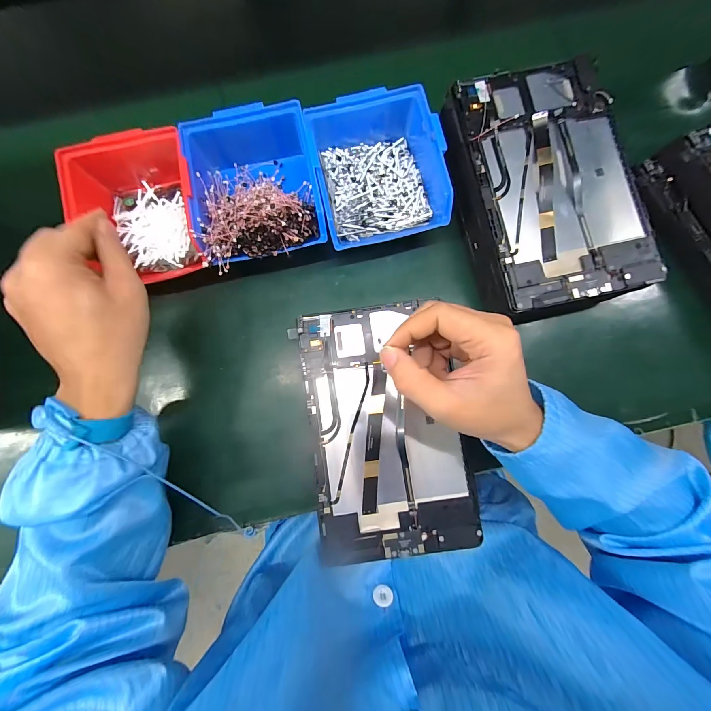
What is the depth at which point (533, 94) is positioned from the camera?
326 mm

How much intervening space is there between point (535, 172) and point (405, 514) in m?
0.357

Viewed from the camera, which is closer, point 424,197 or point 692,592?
point 692,592

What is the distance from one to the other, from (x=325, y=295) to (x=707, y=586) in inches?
15.08

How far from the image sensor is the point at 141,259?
1.102 feet

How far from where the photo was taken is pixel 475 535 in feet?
0.982

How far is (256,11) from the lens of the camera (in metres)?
0.802

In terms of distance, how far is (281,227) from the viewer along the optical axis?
0.313 meters

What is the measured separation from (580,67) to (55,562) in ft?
2.091

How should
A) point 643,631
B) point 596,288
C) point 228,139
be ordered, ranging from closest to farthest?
point 643,631 → point 596,288 → point 228,139

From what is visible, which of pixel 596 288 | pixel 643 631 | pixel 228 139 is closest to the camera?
pixel 643 631

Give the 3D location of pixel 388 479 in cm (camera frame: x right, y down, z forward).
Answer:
(3.3, 12.1, 31.0)

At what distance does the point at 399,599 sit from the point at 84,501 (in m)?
0.288

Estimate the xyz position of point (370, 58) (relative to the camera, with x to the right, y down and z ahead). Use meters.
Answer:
(0.039, -0.765, 0.819)

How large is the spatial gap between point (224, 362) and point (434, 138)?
316mm

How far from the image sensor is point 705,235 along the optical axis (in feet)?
1.081

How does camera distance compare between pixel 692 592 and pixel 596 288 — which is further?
pixel 596 288

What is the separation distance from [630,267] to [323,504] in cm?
36.6

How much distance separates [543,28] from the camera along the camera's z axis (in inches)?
16.89

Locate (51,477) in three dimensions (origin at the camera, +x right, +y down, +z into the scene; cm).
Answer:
(-20.7, 8.3, 21.6)

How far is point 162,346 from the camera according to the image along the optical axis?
13.81 inches

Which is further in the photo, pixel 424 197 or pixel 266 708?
pixel 424 197

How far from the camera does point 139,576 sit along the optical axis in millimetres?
280
